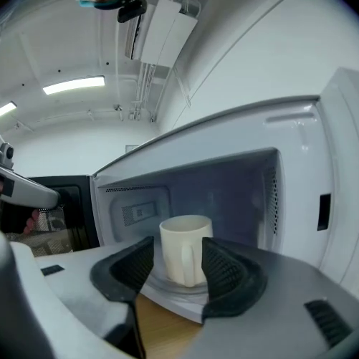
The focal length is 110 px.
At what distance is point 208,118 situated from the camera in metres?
0.070

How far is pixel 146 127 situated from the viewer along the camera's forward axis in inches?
110.78

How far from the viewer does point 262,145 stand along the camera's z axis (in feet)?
0.184

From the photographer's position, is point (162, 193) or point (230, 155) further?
point (162, 193)

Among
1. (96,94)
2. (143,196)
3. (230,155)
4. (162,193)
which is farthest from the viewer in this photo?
(96,94)

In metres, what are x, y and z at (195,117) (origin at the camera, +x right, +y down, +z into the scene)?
(0.199, -0.774, 1.252)

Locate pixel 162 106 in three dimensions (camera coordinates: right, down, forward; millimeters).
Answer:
(-390, -1769, 2322)

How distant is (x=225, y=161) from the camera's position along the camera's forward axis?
8.4cm

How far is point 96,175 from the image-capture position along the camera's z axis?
19.3 cm

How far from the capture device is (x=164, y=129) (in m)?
2.368

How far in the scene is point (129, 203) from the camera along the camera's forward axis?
10.72 inches

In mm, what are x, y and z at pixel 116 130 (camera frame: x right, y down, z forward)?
(-1669, -1310, 2503)

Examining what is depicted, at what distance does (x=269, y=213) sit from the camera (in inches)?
3.44

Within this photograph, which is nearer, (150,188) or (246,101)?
(150,188)

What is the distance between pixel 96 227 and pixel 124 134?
118.40 inches

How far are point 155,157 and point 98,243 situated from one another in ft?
0.779

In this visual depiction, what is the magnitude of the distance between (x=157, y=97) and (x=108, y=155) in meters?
1.867

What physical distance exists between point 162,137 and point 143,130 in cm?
314.7

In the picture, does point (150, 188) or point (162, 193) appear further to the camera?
point (162, 193)

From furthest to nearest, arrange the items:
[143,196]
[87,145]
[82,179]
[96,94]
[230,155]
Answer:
[87,145] → [96,94] → [143,196] → [82,179] → [230,155]

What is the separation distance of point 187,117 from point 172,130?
5.226 ft

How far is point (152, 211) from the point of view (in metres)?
0.352

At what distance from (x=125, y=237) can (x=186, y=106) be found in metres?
1.692
